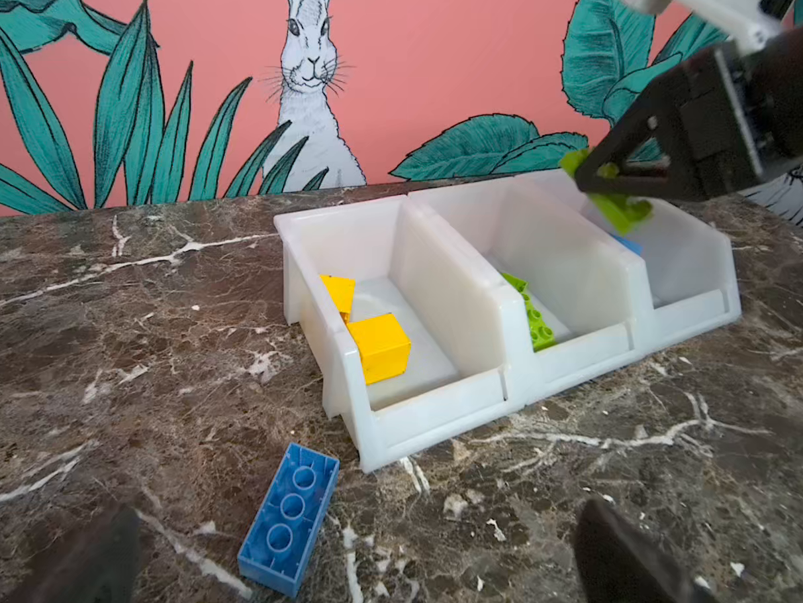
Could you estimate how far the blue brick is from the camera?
Roughly 0.235 metres
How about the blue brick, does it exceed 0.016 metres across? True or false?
True
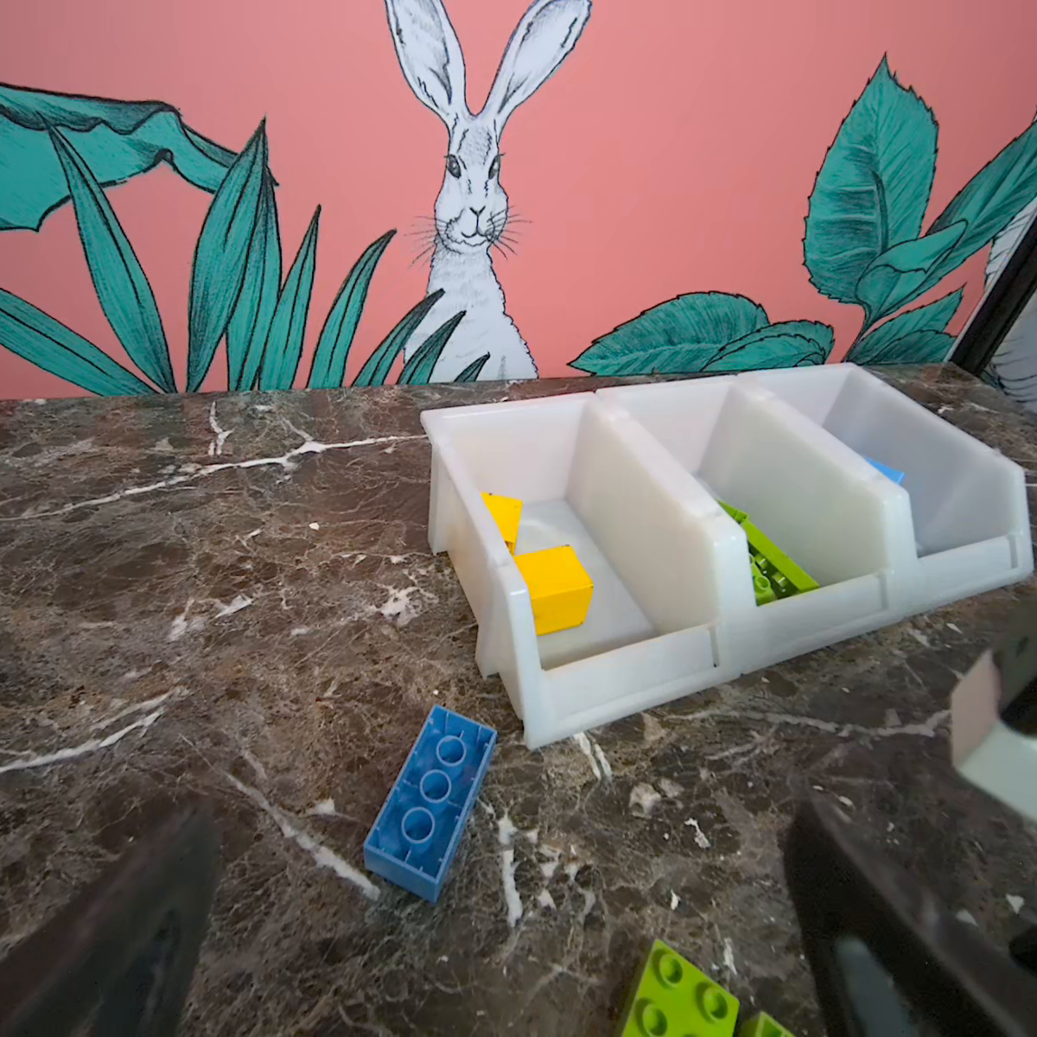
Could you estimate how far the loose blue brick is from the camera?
Roughly 0.238 metres
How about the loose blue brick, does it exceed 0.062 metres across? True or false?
False
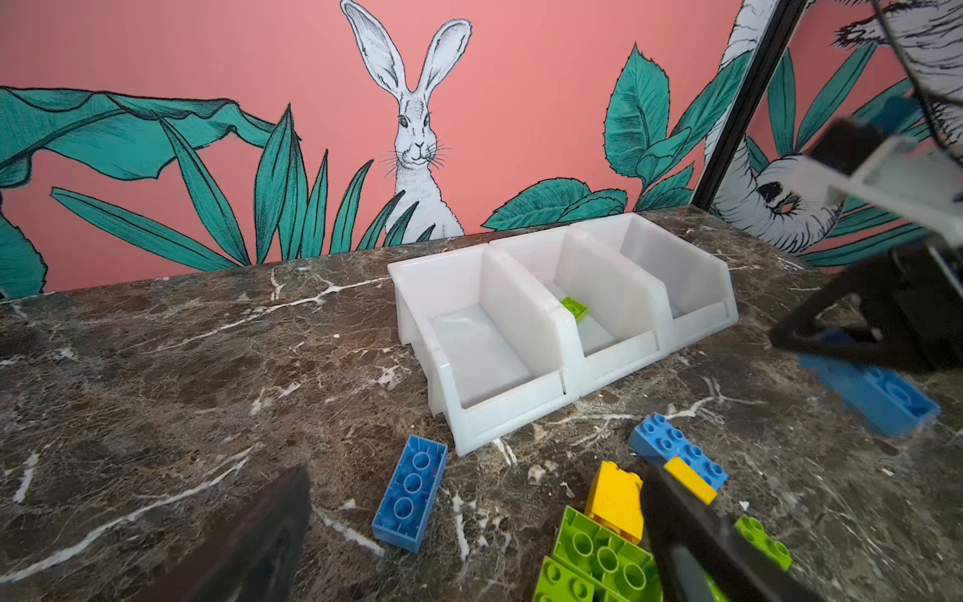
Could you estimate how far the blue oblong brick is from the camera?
Roughly 0.235 metres
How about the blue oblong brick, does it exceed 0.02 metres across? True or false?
True
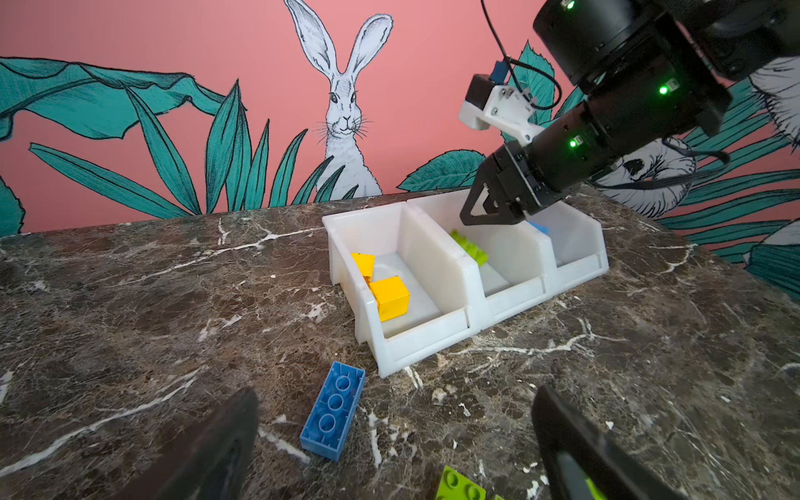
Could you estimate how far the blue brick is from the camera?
Roughly 0.233 metres
